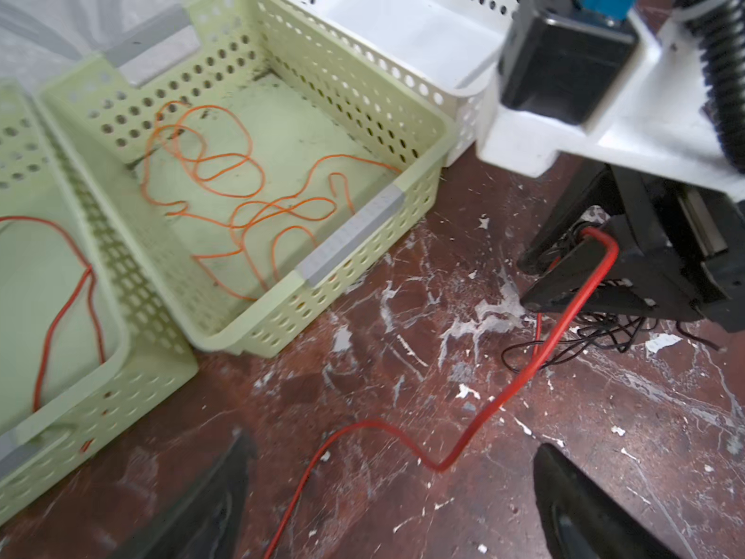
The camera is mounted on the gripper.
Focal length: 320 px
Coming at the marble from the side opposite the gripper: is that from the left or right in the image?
Right.
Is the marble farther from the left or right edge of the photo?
Left.
